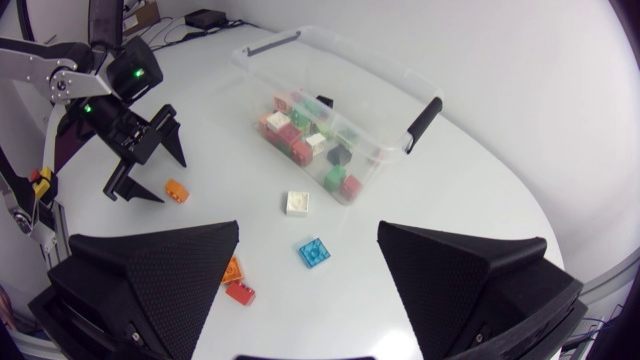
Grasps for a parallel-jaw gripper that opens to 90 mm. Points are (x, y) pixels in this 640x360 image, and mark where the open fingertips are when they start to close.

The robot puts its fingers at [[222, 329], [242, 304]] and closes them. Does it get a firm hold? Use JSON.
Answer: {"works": false, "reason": "finger_hits_object"}

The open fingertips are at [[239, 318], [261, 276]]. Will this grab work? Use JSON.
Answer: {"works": true}

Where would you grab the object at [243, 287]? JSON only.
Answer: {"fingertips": [[220, 304], [266, 281]]}

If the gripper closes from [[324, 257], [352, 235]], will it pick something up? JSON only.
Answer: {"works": false, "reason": "finger_hits_object"}

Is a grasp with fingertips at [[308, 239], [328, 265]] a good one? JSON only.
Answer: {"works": true}

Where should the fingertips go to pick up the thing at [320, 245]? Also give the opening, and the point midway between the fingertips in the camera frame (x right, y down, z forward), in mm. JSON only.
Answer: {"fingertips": [[296, 264], [329, 246]], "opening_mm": 55, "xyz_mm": [4, 124, 308]}

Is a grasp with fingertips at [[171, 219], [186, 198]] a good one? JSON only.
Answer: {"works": false, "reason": "finger_hits_object"}

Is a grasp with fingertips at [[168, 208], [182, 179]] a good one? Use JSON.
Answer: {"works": true}

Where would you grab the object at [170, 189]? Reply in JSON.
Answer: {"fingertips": [[171, 205], [185, 184]]}

